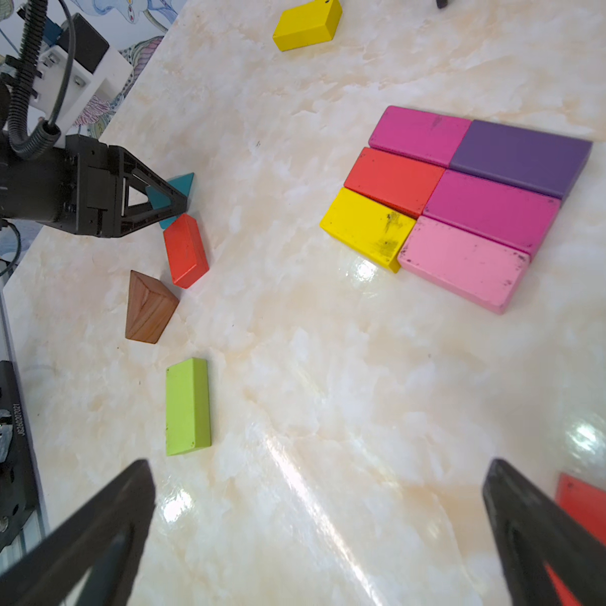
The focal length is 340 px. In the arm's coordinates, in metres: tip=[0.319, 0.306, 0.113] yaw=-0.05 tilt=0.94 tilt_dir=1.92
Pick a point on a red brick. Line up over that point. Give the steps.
Red brick: pixel (605, 524)
Going straight down, the gripper lands at: (409, 461)
Error right in the image ≈ 0.076 m
Error up in the image ≈ -0.016 m
Image right, in the arm's axes = (cos(yaw), sin(yaw)) = (cos(-0.05), sin(-0.05)) = (0.999, -0.050)
Image up, in the arm's axes = (-sin(yaw), cos(yaw)) = (0.050, 0.999)
Move = error right · image right + error up · image up = 0.076 · (0.999, -0.050) + (-0.016) · (0.050, 0.999) = (0.075, -0.020) m
Goal = tip + move = (0.319, 0.306) + (0.075, -0.020) = (0.394, 0.286) m
Length of the move = √(0.075² + (-0.020)²) = 0.078 m
Lined up before moving (within 0.02 m)? 0.078 ≥ 0.02, so no
